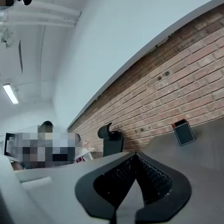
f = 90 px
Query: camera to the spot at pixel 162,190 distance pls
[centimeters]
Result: 6.0 centimeters.
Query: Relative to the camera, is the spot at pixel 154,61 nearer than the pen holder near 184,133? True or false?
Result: False.
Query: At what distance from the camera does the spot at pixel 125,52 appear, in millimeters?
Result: 670 millimeters.
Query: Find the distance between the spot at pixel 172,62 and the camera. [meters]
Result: 0.526 meters.
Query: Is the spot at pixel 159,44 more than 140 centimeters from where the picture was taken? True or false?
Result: False.
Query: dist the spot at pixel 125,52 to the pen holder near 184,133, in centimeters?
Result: 70.7 centimeters.
